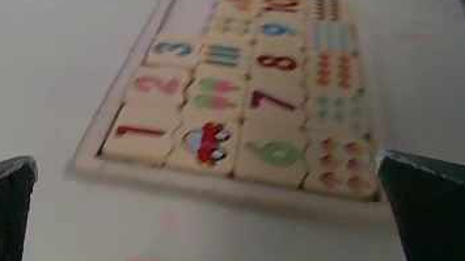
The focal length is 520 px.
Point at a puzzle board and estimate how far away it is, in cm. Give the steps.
Location: (240, 101)
Opposite edges: (119, 73), (382, 117)
Size in the image = √((382 - 119)² + (117 - 73)²) = 267 px
True size ≈ 12.9 cm
Distance = focal length × true size / size in the image = 520 × 12.9 / 267 = 25.1 cm
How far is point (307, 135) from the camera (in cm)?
22.6
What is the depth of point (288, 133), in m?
0.227
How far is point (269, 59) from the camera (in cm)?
27.6
